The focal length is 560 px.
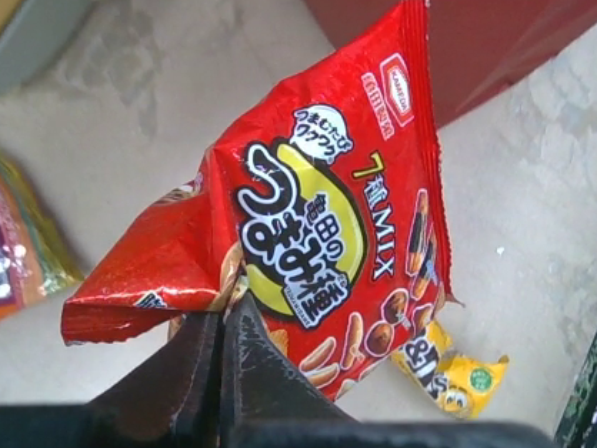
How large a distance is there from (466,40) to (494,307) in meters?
0.225

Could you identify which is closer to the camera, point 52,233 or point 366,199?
point 366,199

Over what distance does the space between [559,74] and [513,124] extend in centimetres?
5.9

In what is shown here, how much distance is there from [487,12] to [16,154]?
30.2 cm

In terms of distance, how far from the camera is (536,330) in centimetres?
43.2

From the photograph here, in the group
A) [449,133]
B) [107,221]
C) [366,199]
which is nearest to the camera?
[366,199]

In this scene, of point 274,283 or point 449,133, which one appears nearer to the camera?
point 274,283

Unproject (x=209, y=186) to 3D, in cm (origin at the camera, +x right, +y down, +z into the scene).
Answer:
(-2.2, -0.9, 13.2)

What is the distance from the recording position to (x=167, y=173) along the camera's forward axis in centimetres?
38.3

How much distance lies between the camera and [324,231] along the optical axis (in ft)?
0.502

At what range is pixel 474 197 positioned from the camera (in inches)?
16.91

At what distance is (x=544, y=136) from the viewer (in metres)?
0.445

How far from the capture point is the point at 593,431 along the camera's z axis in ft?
1.421

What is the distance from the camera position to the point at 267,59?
404mm

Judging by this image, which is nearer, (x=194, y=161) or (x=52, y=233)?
(x=52, y=233)

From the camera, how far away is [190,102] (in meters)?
0.390

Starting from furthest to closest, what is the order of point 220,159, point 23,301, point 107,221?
1. point 107,221
2. point 23,301
3. point 220,159

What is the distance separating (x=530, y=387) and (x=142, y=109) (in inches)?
13.81

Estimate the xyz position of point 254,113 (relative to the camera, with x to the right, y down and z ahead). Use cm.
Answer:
(-1.1, -2.9, 14.4)

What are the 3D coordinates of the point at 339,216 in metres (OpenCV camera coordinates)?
(0.011, -0.002, 0.154)

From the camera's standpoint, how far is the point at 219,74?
0.396m

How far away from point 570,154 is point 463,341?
0.171m

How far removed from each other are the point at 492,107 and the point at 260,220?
13.64 inches
